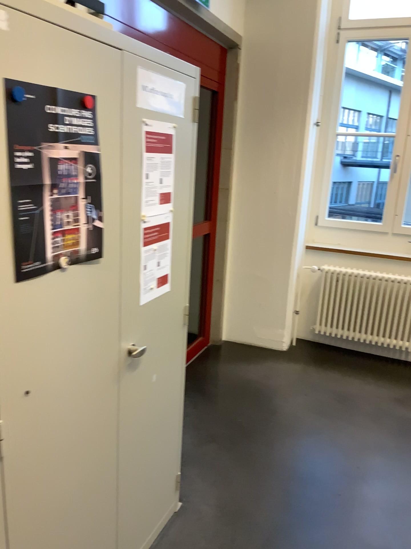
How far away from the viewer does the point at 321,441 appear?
106 inches

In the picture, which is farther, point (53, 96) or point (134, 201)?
point (134, 201)

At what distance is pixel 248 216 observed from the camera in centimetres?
378

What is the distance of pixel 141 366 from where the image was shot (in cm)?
159

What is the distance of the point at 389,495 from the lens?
2.27 m

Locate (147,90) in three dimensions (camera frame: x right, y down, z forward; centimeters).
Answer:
(-17, -54, 137)

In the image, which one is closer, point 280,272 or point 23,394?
point 23,394

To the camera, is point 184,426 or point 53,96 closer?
point 53,96

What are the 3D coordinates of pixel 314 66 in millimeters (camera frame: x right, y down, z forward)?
(814, -1493, 3375)

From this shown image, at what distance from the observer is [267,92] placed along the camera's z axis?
3508 mm

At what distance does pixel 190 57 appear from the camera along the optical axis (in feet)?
9.28

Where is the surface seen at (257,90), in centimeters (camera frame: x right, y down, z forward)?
(40, -138, 352)

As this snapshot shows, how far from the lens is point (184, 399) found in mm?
3064

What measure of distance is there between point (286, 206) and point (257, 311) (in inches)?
36.7

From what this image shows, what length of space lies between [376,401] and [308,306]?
1.06 meters

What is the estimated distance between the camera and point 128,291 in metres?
1.42

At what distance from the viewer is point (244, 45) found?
3.47 metres

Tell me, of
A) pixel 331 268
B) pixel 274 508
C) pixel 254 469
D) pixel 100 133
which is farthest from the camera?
pixel 331 268

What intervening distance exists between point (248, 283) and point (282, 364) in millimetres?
732

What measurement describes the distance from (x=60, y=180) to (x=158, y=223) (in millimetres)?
512

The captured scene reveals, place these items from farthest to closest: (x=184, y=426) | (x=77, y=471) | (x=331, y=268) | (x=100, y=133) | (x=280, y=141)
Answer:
1. (x=331, y=268)
2. (x=280, y=141)
3. (x=184, y=426)
4. (x=77, y=471)
5. (x=100, y=133)

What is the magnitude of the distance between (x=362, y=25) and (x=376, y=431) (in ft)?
10.0

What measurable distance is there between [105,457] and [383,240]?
3182mm
